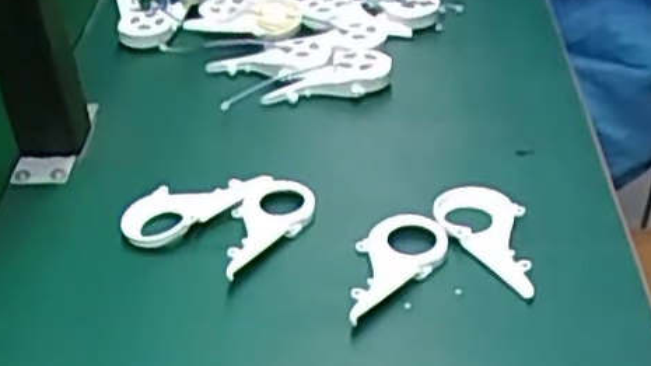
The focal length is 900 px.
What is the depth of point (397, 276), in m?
0.49
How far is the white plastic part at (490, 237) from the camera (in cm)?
51.0
